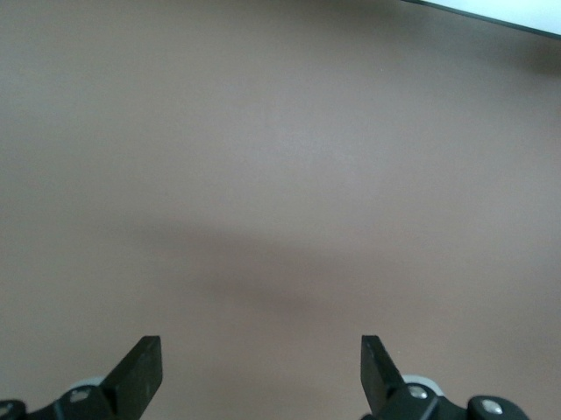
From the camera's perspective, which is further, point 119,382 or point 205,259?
point 205,259

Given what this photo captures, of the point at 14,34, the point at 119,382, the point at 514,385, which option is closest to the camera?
the point at 119,382

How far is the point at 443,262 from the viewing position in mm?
542

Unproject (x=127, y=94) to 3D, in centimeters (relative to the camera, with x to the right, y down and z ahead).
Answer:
(-23.6, -18.0, 51.1)

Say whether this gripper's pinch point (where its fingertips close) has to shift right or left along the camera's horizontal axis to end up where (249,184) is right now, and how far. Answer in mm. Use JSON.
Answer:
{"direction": "left", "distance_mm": 42}

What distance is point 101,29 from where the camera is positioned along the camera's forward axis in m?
0.503

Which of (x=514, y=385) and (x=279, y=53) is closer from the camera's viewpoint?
(x=279, y=53)

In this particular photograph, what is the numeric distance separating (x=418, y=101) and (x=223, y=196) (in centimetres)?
33.6

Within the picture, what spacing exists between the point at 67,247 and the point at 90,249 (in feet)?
0.117

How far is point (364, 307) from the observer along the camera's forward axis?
1.786ft

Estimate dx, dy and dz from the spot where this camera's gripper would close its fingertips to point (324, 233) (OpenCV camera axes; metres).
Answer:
(0.075, -0.032, 0.370)

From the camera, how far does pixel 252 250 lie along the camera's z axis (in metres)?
0.533

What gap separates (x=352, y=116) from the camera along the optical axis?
0.521 m

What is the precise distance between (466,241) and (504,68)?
10.79 inches

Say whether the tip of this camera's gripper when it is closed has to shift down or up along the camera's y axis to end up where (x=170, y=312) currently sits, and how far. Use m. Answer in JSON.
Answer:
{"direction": "down", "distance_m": 0.095}

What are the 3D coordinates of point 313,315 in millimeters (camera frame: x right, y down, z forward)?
(48, 163, 543)

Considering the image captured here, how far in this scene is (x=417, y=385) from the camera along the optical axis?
0.356 ft

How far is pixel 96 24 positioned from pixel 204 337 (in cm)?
50.7

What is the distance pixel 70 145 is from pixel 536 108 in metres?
0.723

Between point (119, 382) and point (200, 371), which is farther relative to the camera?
point (200, 371)

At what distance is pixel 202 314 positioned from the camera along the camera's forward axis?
0.539 meters

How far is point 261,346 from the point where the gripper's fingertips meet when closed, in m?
0.411

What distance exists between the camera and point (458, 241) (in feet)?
1.770

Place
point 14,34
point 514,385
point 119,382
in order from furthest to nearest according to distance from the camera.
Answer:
point 514,385, point 14,34, point 119,382

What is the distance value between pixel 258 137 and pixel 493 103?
371mm

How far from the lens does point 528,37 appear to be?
52.0cm

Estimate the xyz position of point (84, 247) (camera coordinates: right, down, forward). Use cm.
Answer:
(-31.1, 5.2, 52.8)
